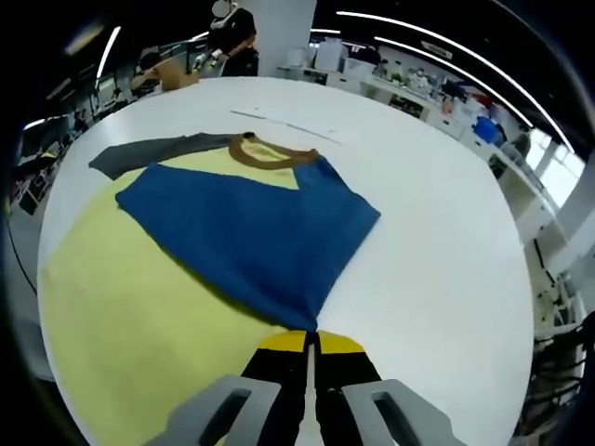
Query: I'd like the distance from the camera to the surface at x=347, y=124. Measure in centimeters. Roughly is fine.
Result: The distance from the camera to the surface at x=347, y=124 is 37cm.
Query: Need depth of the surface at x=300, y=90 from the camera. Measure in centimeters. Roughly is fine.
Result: The surface at x=300, y=90 appears at a camera distance of 58cm.
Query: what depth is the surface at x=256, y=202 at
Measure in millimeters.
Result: In this image, the depth of the surface at x=256, y=202 is roughly 185mm.
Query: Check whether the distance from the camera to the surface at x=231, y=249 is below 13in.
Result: yep
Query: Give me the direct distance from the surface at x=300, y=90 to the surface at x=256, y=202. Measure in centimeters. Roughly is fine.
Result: The distance from the surface at x=300, y=90 to the surface at x=256, y=202 is 65cm.
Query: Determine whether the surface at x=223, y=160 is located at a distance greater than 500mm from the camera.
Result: nope
